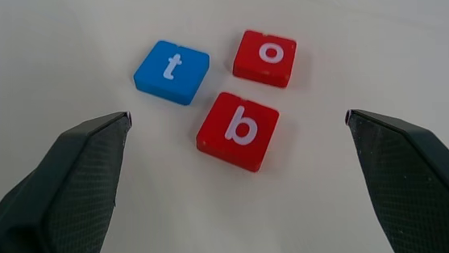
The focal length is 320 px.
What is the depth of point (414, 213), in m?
0.070
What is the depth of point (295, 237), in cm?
12.1
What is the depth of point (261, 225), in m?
0.125
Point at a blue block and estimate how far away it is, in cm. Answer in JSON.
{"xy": [172, 72], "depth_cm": 16.0}
